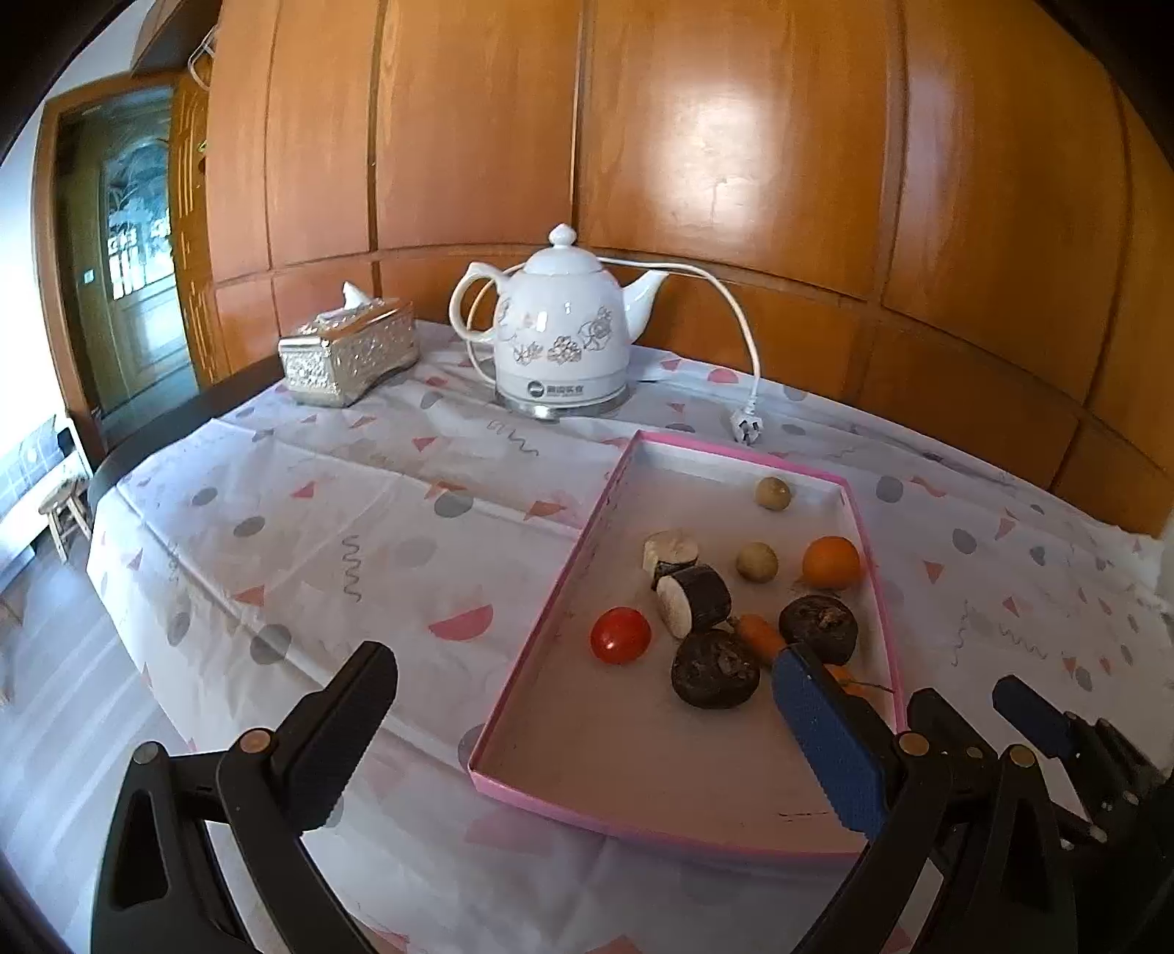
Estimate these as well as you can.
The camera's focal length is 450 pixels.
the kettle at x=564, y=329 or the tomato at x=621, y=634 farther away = kettle
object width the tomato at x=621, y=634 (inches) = 1.2
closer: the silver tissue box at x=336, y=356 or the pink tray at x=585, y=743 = pink tray
